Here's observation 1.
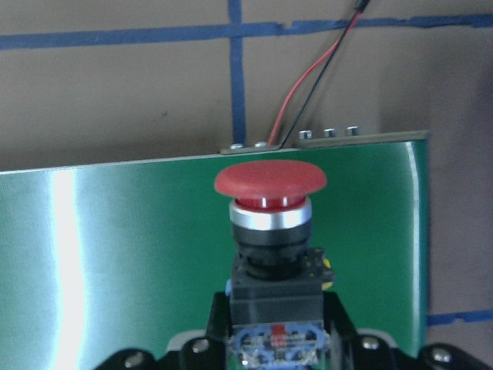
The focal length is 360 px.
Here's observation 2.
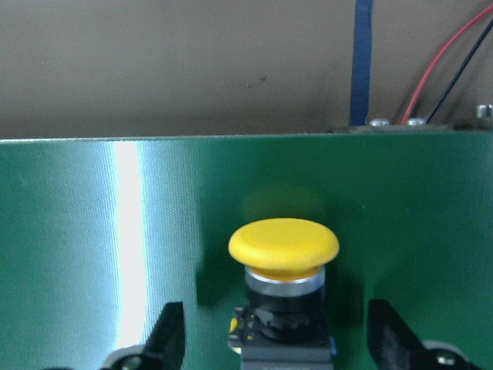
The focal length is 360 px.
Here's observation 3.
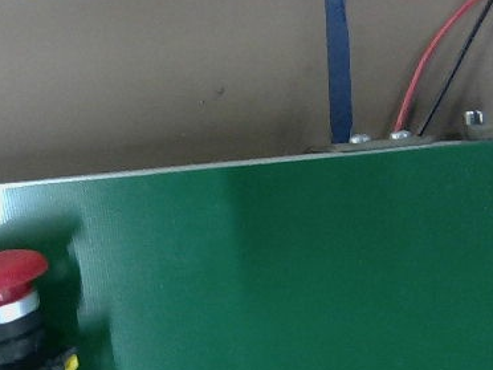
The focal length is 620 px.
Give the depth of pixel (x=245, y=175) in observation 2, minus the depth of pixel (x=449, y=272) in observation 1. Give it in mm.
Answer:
-149
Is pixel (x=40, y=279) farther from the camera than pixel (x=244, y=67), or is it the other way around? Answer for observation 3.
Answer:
pixel (x=244, y=67)
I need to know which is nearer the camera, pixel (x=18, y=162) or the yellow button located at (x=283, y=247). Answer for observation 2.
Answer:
yellow button located at (x=283, y=247)
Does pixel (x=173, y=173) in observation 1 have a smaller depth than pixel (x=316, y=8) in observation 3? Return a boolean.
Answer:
True
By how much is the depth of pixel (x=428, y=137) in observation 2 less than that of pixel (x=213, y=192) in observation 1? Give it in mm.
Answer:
71
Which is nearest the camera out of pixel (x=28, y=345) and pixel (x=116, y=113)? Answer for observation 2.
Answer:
pixel (x=28, y=345)
